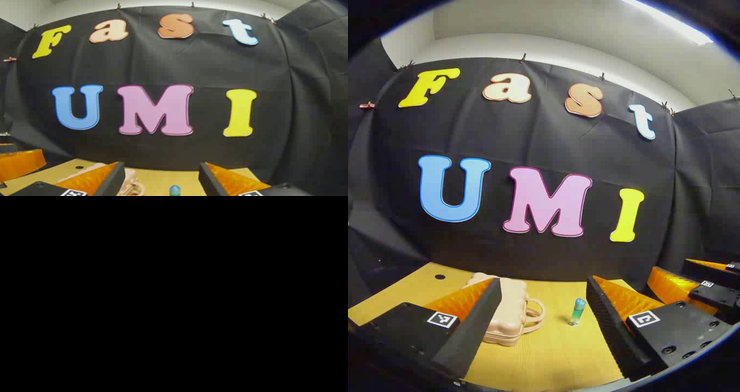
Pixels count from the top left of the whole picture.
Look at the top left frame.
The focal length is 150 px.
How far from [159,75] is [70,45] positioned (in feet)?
2.062

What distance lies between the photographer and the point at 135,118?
67.1cm

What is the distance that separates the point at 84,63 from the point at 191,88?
0.608m

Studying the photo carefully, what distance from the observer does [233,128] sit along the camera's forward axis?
684 mm

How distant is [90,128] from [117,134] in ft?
0.531

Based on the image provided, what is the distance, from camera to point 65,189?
53mm

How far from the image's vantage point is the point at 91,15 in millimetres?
704

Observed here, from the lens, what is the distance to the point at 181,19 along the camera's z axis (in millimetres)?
703

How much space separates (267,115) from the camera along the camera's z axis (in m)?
0.685

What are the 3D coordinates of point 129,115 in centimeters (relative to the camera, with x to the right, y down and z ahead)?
(-20.8, 8.8, 66.9)

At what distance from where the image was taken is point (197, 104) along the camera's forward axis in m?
0.676

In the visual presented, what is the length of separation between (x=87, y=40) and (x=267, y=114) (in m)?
1.132

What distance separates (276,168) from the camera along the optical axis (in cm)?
68.0

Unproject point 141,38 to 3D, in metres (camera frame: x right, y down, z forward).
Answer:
(-0.154, -0.347, 0.675)

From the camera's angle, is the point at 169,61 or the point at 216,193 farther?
the point at 169,61

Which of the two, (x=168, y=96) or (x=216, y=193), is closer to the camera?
(x=216, y=193)
